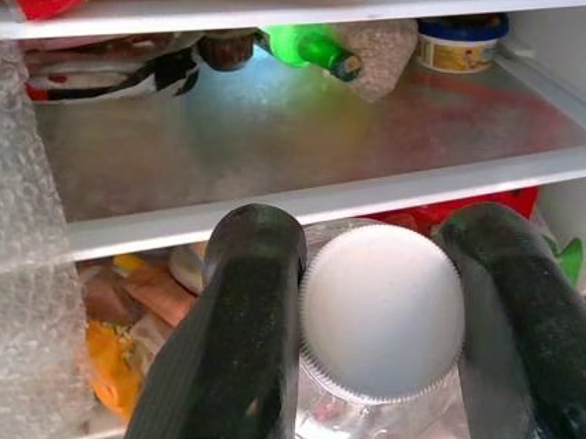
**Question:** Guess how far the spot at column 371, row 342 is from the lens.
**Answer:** About 8.4 cm

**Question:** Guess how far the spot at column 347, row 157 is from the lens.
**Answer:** About 47.6 cm

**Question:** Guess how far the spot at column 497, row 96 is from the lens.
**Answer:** About 56.9 cm

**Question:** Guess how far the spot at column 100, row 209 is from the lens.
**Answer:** About 41.3 cm

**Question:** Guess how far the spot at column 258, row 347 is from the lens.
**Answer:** About 6.7 cm

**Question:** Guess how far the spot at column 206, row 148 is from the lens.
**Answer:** About 48.4 cm

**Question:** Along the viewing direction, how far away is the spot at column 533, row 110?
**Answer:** About 54.0 cm

